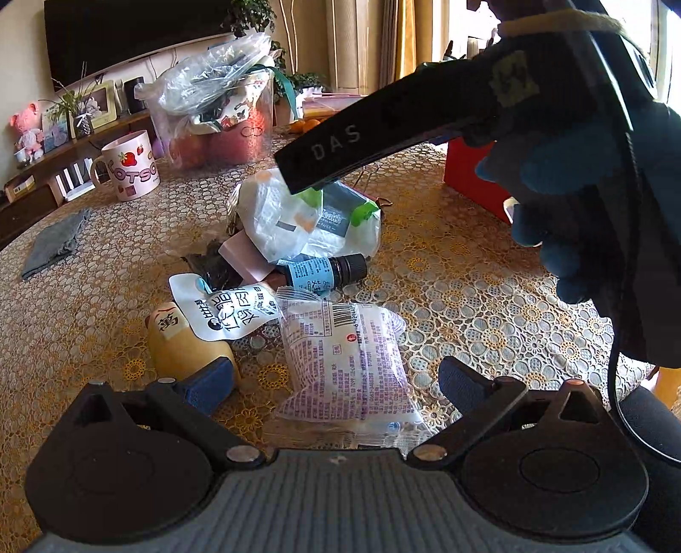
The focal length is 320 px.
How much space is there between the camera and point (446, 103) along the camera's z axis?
0.09 metres

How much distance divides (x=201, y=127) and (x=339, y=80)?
60.39 inches

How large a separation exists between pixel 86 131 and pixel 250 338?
1850 millimetres

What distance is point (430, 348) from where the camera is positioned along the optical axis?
204 millimetres

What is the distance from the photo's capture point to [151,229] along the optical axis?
1.113 ft

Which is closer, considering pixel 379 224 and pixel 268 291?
pixel 268 291

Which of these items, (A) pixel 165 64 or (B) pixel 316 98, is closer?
(B) pixel 316 98

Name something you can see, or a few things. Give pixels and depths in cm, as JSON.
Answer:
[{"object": "purple-printed snack packet", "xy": [344, 362], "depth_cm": 14.7}]

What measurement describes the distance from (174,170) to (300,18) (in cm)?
160.6

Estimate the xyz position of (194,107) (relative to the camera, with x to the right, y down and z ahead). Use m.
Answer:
(-0.211, -0.262, 0.387)

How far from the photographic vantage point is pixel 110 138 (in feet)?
4.49

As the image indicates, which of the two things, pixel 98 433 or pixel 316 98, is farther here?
pixel 316 98

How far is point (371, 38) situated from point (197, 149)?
1.53 meters

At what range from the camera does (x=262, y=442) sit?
159 mm

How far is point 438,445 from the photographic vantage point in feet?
0.20

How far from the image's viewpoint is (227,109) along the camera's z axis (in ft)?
1.32

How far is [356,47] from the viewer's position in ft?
4.59

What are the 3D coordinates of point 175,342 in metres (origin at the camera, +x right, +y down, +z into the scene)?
(-0.088, 0.032, 0.156)
